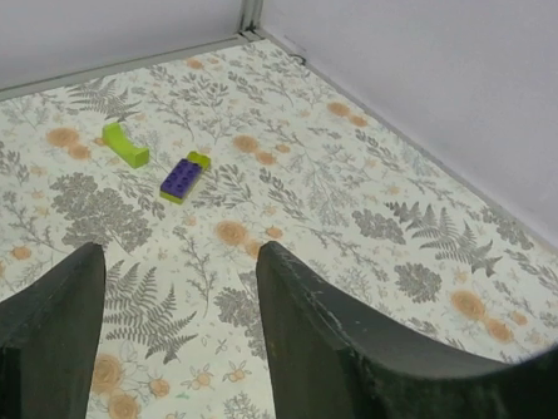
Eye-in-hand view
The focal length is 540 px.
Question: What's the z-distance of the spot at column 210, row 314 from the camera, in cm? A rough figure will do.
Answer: 58 cm

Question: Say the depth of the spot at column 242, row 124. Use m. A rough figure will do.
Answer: 0.84 m

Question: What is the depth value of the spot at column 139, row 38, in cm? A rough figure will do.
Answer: 97 cm

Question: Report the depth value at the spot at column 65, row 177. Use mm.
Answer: 672 mm

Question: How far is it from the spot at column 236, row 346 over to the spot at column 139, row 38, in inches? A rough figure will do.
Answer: 26 in

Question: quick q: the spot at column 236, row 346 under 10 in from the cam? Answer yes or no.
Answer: no

